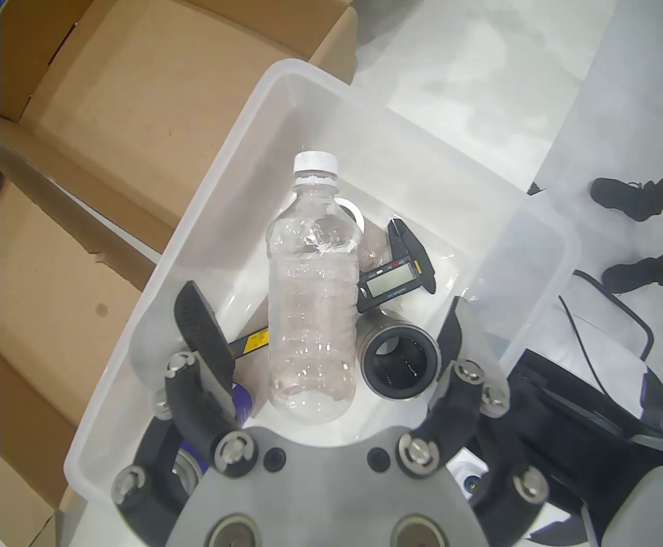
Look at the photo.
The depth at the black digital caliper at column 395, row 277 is 210 millimetres.
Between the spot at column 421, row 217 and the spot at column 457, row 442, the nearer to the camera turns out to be the spot at column 457, row 442.
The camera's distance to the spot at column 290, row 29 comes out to 200 millimetres.
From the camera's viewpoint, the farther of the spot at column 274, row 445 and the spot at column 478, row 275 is the spot at column 478, row 275.
